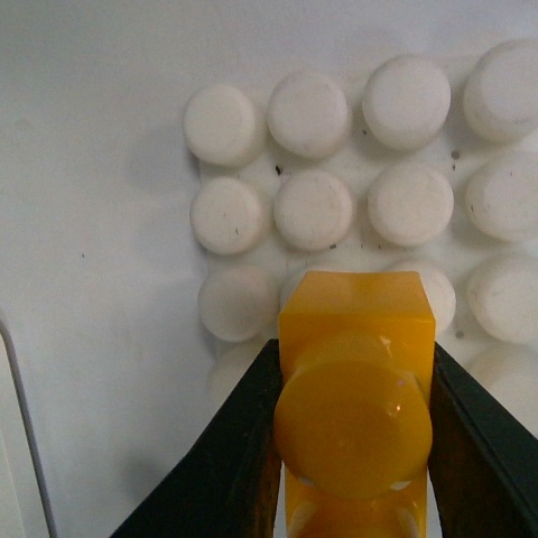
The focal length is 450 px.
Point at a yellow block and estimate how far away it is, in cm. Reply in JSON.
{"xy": [353, 426], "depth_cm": 7.4}
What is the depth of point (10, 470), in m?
0.212
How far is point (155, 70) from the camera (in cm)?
17.2
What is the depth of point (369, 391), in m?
0.073
